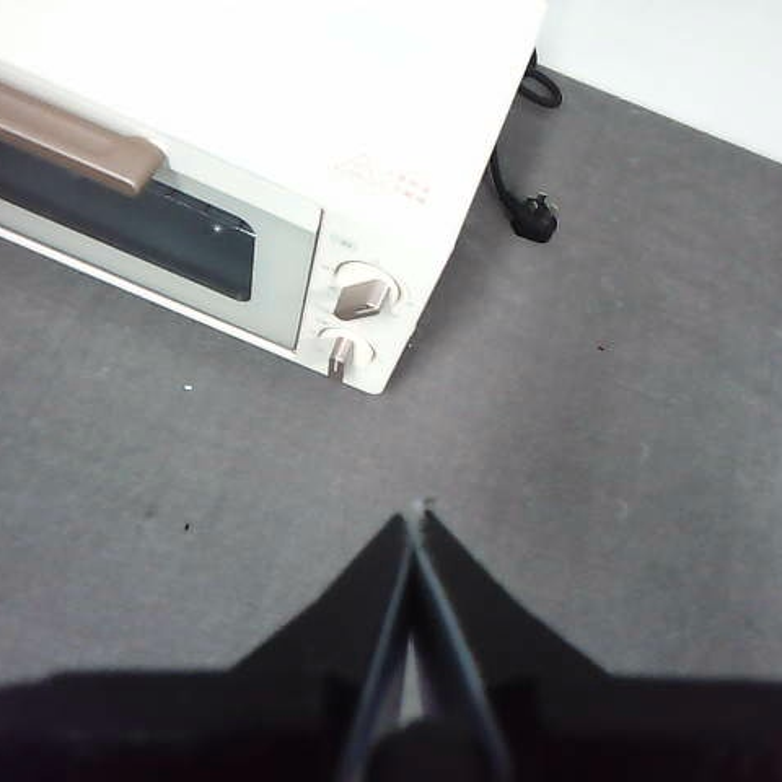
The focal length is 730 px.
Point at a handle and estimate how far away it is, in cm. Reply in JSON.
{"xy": [121, 162], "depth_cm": 34.1}
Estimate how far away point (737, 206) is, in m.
0.711
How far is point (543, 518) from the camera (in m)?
0.532
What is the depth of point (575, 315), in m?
0.612
